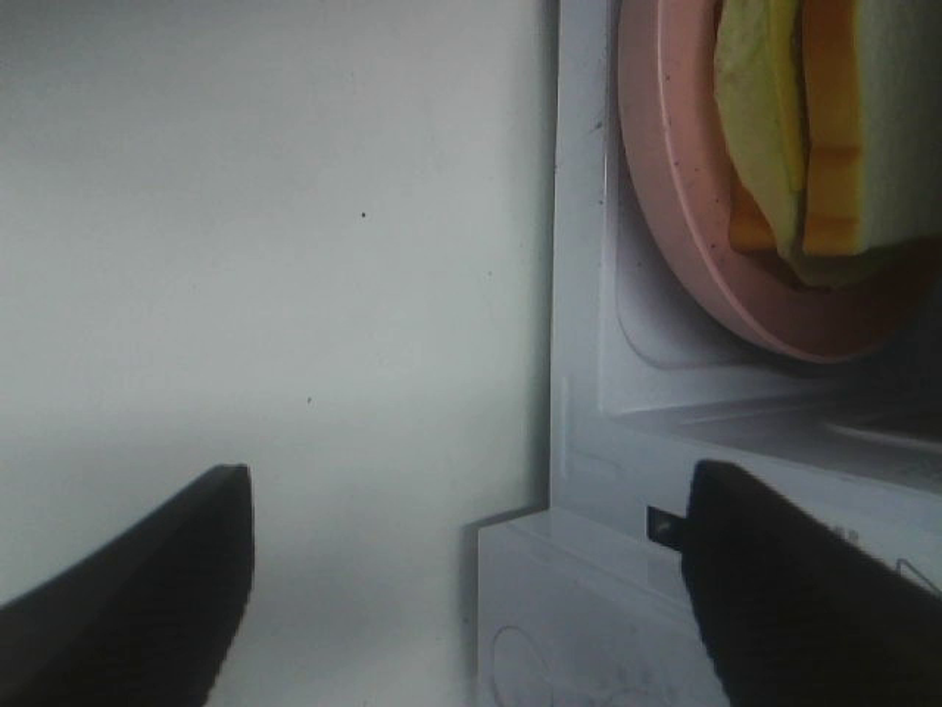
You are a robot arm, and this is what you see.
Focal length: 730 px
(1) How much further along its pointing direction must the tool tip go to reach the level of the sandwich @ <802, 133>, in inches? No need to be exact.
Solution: ~7 in
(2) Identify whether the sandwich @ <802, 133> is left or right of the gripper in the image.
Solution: right
